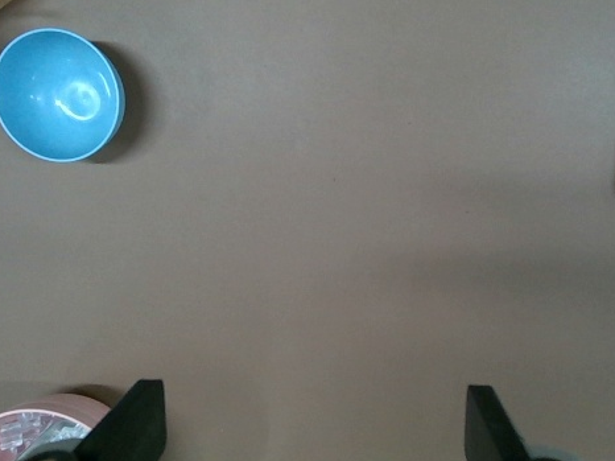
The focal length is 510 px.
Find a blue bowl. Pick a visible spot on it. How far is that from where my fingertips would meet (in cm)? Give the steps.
Where the fingertips would meet: at (316, 410), depth ≈ 16.4 cm
Blue bowl: at (58, 93), depth ≈ 55.7 cm
Ahead = object depth - fingertip depth = 55.7 - 16.4 = 39.3 cm
Right of the fingertips ≈ -30.8 cm
Down from the fingertips ≈ -19.8 cm
Straight-line distance = √(ahead² + right² + down²) = √(39.3² + (-30.8)² + (-19.8)²) = 53.7 cm
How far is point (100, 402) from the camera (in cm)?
64.2
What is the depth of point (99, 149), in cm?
53.3
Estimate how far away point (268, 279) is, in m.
0.611
